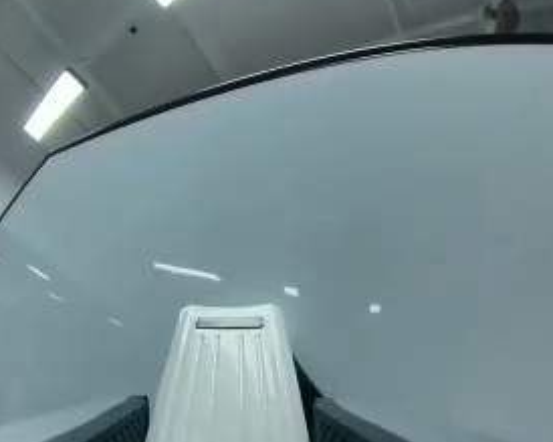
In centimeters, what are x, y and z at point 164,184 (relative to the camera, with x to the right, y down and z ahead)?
(-11.8, -4.1, 30.9)

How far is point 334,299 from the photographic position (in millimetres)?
163

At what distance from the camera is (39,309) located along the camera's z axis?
24.7 centimetres

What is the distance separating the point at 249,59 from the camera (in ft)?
8.075

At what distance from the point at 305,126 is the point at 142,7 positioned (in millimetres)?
2879

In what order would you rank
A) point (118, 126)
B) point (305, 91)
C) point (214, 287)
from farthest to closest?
point (118, 126)
point (305, 91)
point (214, 287)

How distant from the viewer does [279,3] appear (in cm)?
202.4

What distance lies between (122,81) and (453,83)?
3.499m

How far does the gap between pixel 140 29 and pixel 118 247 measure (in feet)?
9.844

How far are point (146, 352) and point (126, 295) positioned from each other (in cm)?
6.1

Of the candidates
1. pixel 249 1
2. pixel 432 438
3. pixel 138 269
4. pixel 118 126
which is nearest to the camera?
pixel 432 438

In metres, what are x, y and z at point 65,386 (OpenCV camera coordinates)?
(-0.156, 0.124, 0.174)

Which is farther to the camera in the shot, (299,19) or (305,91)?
(299,19)

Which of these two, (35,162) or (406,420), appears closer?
(406,420)

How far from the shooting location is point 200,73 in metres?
2.705

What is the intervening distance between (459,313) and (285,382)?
94mm

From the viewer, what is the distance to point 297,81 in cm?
35.5

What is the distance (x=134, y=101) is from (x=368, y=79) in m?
3.468

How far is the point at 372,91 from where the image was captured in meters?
0.287

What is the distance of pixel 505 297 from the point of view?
0.133 m

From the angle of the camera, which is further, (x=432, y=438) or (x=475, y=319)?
(x=475, y=319)

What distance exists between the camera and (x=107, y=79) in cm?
289.8

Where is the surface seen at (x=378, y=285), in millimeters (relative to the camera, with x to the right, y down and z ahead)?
(55, 34, 160)
